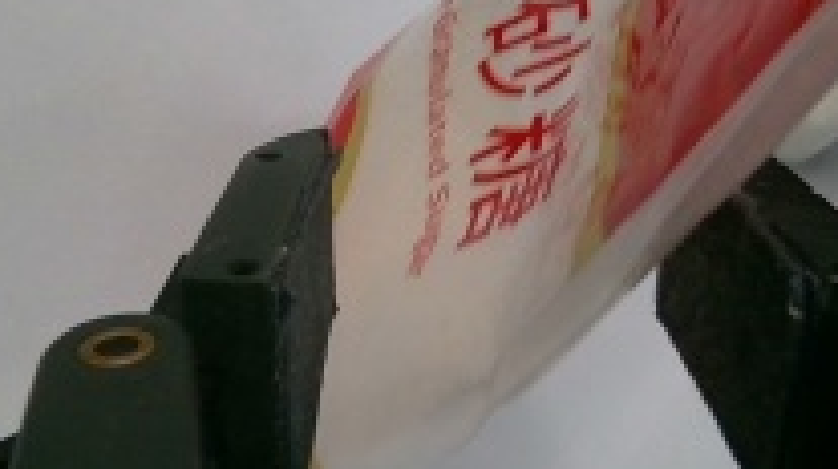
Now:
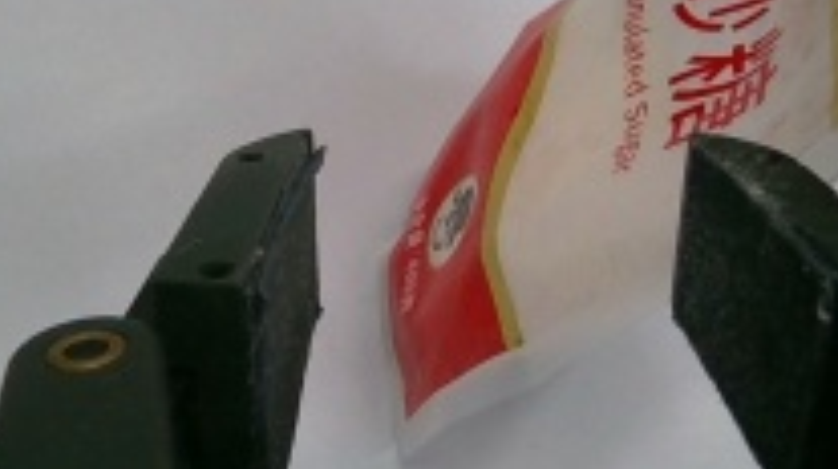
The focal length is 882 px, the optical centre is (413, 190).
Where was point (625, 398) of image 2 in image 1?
[509, 465]
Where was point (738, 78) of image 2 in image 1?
[535, 159]
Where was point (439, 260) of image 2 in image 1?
hidden
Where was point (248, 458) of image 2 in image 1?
on the gripper
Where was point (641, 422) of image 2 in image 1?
out of view
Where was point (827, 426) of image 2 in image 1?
on the gripper
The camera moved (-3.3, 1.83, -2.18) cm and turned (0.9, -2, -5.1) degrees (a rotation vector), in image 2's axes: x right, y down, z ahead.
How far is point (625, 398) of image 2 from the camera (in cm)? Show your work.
In image 1: (509, 465)
Lens distortion: small
Without the rotation = (509, 465) rotated by (-0.9, 2, 5.1) degrees = (515, 490)
Parallax in x = 515 - 625 = -110 px
Pixels from centre = 515 - 413 = 102 px
Depth = (focal length · move right - pixels from centre · move ahead) / parallax = (882 · (-3.3) - 102 · (-2.18)) / (-110) = (-2910.6 - (-222.36)) / (-110) = -2688.24 / (-110) = 24.4 cm
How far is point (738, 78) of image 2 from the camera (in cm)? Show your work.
In image 1: (535, 159)
Lens distortion: small
Without the rotation = (535, 159) rotated by (-0.9, 2, 5.1) degrees = (568, 185)
Parallax in x = 568 - 738 = -170 px
Pixels from centre = 568 - 413 = 155 px
Depth = (focal length · move right - pixels from centre · move ahead) / parallax = (882 · (-3.3) - 155 · (-2.18)) / (-170) = (-2910.6 - (-337.9)) / (-170) = -2572.7 / (-170) = 15.1 cm
